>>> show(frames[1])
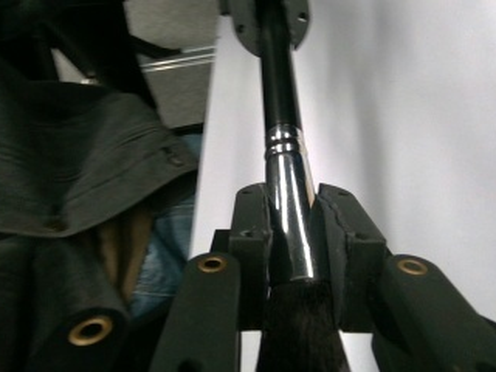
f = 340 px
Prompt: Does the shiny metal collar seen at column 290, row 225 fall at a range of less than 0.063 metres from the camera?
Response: nope

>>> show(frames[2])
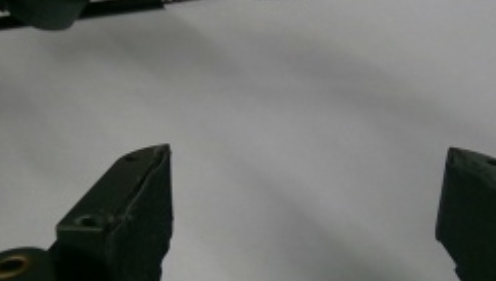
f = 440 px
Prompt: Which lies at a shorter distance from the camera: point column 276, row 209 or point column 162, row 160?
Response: The closer one is point column 162, row 160.

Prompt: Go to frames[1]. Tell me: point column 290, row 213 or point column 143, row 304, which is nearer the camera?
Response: Point column 290, row 213 is in front.

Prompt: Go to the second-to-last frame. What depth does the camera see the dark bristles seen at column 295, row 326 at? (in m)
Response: That's 0.075 metres.

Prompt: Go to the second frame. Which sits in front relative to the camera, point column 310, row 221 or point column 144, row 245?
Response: That would be point column 144, row 245.

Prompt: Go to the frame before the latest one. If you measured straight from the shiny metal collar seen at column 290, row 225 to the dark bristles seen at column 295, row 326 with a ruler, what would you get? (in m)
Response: About 0.026 metres, straight-line.

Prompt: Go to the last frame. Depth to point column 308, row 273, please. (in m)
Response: About 0.160 metres from the camera.

